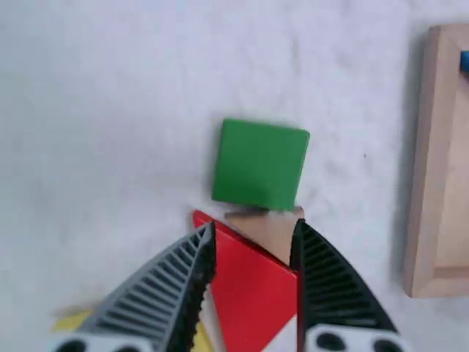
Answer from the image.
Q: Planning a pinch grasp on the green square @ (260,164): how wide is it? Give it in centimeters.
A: ~3.5 cm
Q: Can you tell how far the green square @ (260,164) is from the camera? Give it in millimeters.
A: ~134 mm
